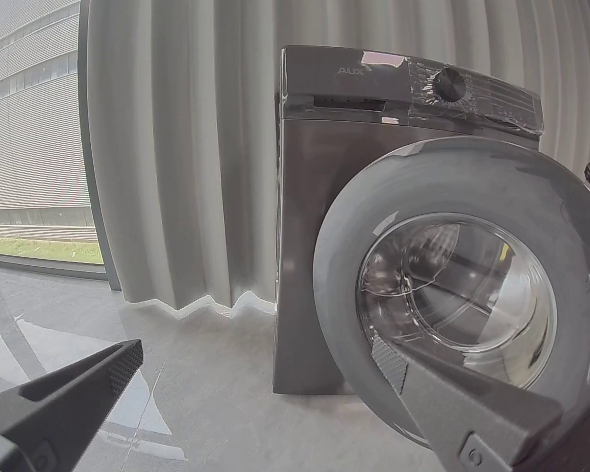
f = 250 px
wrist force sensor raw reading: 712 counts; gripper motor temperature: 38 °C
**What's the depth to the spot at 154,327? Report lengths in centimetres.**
About 84.1 cm from the camera.

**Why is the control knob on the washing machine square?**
The knob is actually round, not square.

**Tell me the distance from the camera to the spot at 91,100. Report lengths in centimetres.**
The camera is 58.4 cm from the spot at 91,100.

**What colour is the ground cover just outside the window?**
It's green, like grass.

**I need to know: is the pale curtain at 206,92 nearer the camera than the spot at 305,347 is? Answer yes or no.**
No.

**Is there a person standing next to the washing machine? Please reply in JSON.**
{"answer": "no"}

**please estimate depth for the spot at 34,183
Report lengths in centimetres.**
92.4 cm or so.

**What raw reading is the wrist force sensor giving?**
712 counts

